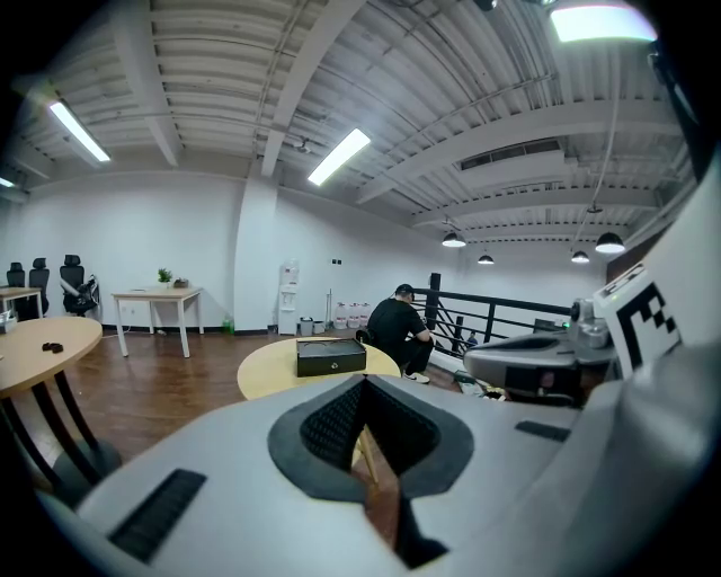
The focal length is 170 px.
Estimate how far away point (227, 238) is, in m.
2.251
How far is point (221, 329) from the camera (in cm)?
233.1
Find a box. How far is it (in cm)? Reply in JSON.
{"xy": [330, 357], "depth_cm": 53.0}
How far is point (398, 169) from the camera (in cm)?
234.0
